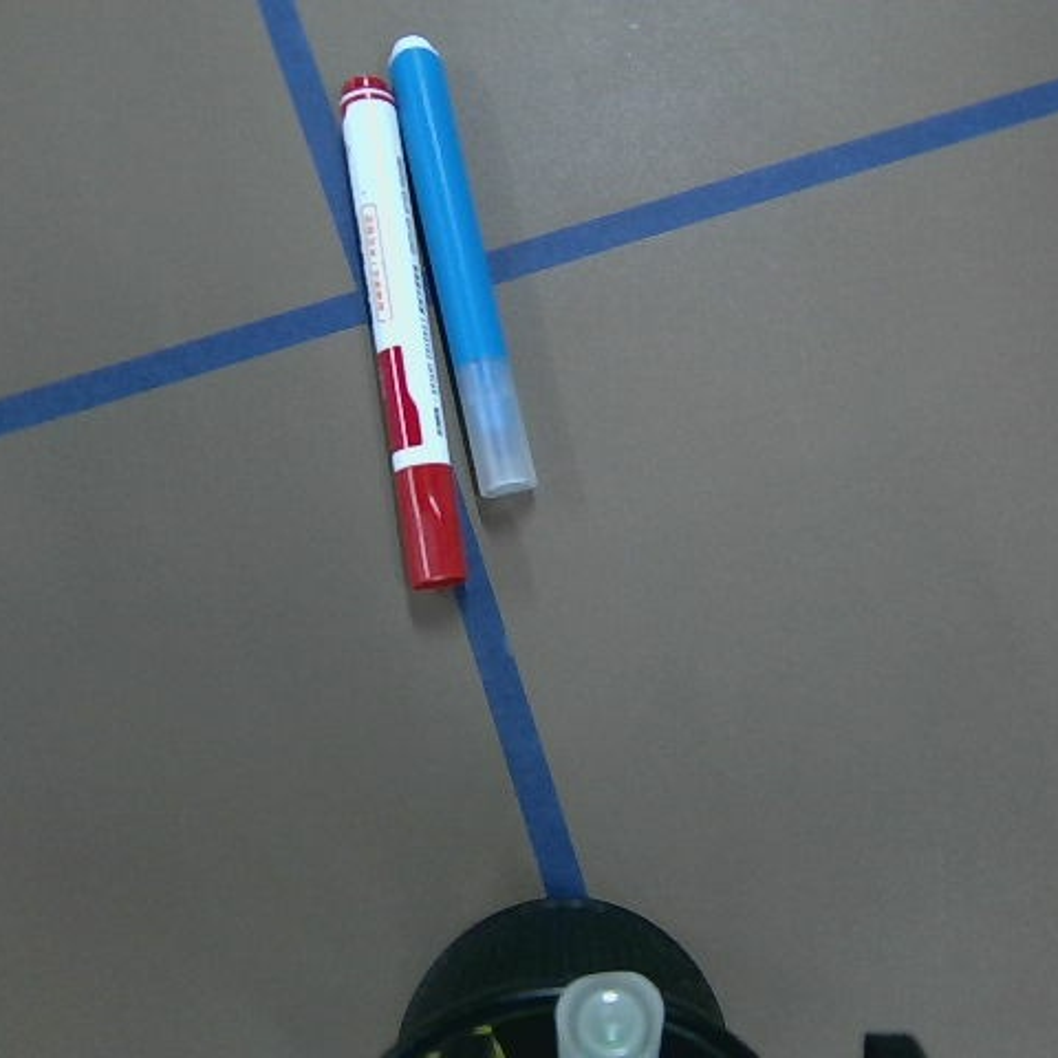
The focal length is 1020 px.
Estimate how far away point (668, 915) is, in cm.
25.8
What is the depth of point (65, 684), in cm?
26.3
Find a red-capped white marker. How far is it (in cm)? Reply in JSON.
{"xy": [424, 483], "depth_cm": 26.3}
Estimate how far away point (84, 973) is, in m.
0.251
